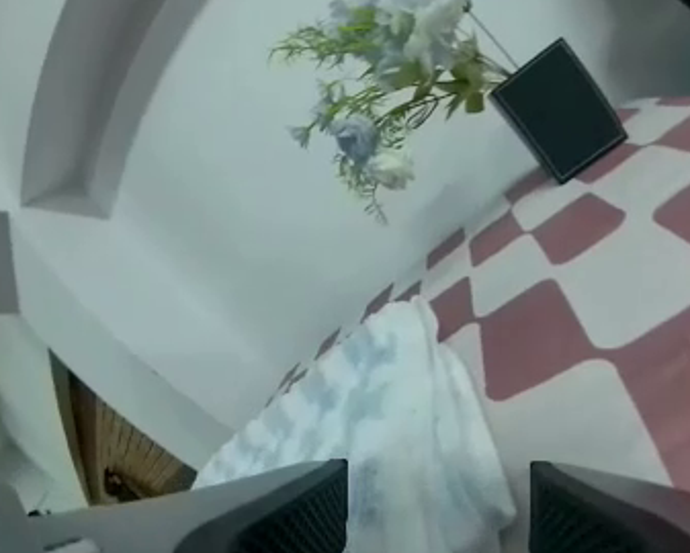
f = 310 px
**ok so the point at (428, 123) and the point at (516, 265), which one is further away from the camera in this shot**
The point at (428, 123)

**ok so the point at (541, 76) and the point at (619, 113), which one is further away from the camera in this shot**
The point at (619, 113)

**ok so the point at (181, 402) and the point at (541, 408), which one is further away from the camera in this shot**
The point at (181, 402)

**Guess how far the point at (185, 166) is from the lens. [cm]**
59.7 cm

